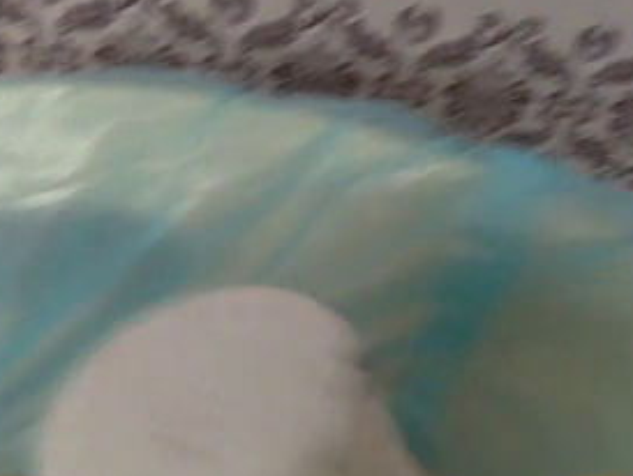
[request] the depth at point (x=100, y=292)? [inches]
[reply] About 6.6 in
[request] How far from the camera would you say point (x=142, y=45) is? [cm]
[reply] About 29.8 cm
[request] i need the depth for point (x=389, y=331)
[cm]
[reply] About 16.3 cm
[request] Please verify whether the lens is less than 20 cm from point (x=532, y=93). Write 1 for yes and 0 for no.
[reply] 0
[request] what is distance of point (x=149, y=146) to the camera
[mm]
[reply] About 153 mm
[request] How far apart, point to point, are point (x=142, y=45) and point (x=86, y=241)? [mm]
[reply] About 148 mm
